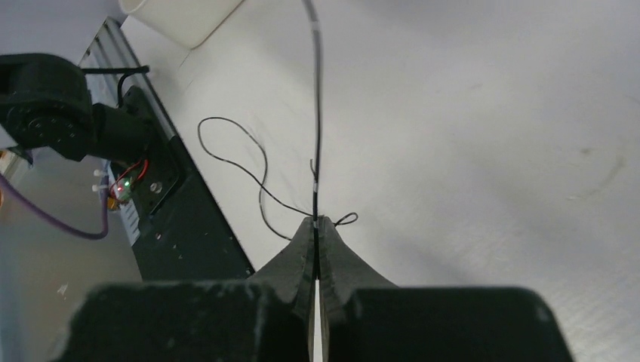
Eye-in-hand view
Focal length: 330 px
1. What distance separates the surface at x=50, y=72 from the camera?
about 306 mm
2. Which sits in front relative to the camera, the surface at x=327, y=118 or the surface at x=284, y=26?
the surface at x=327, y=118
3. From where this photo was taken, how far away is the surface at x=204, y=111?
about 373 mm
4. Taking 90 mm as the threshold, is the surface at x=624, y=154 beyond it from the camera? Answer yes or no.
yes
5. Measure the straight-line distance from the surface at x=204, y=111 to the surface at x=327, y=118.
about 167 mm
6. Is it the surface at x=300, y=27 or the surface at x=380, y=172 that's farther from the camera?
the surface at x=300, y=27
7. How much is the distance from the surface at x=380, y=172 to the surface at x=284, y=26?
about 196 mm
